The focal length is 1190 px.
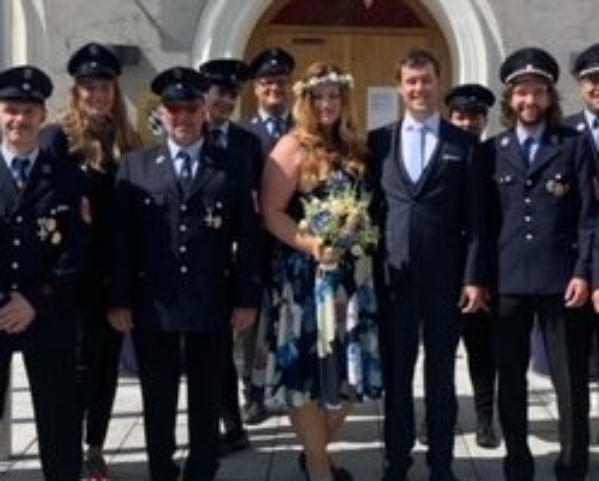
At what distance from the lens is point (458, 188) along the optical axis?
5548 millimetres

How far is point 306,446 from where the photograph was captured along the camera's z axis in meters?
5.78

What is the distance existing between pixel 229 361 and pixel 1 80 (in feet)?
6.28

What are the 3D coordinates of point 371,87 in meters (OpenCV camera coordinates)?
(0.55, -1.17, 9.06)

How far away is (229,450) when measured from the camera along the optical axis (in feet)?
21.3

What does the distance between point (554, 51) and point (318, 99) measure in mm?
3620

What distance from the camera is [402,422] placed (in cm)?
564

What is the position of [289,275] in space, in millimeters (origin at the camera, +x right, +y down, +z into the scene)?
(-45, 165, 5639)

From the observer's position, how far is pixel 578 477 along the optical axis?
18.5ft

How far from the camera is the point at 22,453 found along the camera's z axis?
6501mm

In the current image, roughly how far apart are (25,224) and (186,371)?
1061mm

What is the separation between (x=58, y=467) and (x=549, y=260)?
2425 mm

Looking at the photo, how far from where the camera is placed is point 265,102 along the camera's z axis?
669 centimetres

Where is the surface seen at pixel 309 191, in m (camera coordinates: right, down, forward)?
(0.05, -0.23, 5.50)

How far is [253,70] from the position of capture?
681 cm

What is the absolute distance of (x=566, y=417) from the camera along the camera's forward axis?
18.5 ft

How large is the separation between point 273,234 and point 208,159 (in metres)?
0.48

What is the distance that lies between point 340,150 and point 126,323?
1.26 m
